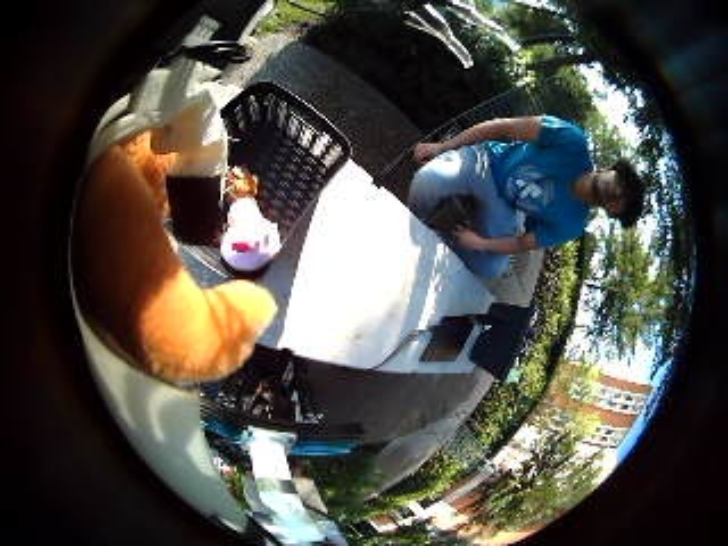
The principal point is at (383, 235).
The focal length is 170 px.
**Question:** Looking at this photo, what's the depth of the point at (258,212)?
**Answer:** 310mm

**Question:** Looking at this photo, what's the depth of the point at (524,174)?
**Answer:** 567mm

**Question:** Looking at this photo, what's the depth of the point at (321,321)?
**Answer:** 476mm

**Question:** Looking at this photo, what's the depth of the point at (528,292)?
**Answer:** 2919mm

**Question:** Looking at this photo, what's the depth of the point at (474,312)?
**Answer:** 902mm

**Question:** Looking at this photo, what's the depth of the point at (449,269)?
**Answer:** 733mm

